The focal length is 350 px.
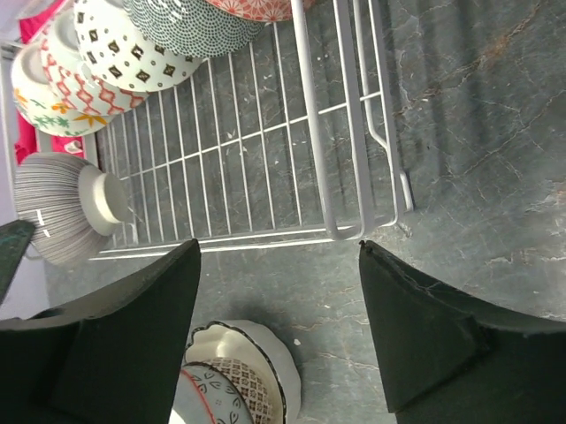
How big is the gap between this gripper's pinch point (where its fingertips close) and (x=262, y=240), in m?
0.209

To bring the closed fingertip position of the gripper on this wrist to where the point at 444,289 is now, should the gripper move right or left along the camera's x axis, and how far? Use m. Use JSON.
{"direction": "right", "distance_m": 0.045}

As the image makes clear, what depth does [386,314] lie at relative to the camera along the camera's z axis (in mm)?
107

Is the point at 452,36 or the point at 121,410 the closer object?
the point at 121,410

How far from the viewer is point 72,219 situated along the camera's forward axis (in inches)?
11.62

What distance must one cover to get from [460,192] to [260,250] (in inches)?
7.71

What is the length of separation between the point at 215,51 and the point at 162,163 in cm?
22.1

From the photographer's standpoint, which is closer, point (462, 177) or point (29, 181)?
point (462, 177)

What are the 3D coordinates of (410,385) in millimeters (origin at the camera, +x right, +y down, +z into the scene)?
(33, 44, 87)

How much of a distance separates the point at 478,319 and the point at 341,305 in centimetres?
24.9

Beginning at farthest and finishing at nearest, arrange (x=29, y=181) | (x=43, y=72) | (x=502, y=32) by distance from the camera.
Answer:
(x=43, y=72) > (x=29, y=181) > (x=502, y=32)

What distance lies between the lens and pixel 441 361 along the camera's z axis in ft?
0.230

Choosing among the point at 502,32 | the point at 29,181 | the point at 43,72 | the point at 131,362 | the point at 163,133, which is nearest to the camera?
the point at 131,362

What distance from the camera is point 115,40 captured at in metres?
0.271

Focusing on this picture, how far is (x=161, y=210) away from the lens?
0.456 metres

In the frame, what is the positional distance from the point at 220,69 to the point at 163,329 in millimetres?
335

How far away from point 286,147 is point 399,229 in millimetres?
130

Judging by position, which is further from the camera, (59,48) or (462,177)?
(59,48)

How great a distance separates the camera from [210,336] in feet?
1.171

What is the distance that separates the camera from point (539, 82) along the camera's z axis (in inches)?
8.39

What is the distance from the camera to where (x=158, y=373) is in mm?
95

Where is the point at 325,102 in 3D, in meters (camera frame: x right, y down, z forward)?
(0.037, -0.097, 0.302)

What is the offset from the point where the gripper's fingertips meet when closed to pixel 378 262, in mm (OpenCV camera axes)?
(34, 0, -34)

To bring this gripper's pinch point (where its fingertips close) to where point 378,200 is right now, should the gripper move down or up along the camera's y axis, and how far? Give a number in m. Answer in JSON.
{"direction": "up", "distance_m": 0.027}

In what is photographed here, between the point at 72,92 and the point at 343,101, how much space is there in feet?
0.848

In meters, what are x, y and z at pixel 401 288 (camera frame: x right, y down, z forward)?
(0.032, 0.020, 0.093)

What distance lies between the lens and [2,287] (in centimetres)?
26.8
